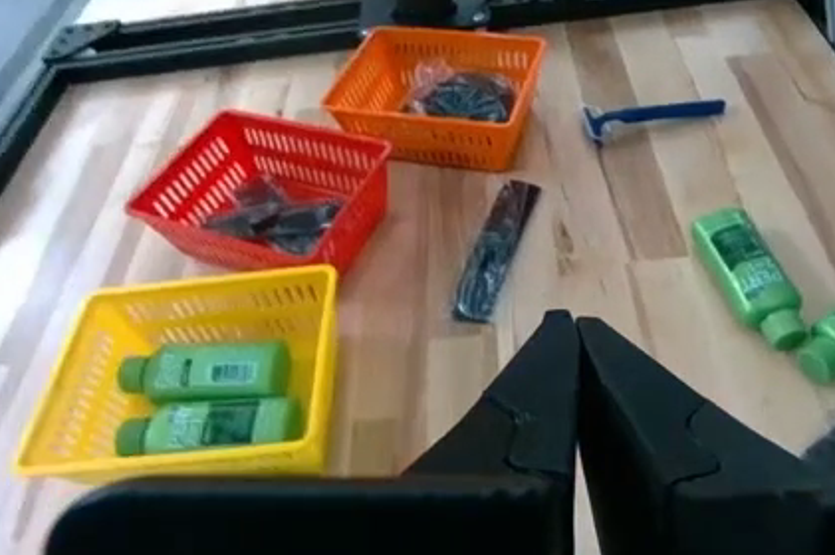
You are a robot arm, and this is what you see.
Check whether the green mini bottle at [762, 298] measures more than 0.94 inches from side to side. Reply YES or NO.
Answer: YES
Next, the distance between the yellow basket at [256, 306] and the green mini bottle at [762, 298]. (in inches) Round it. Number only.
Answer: 14
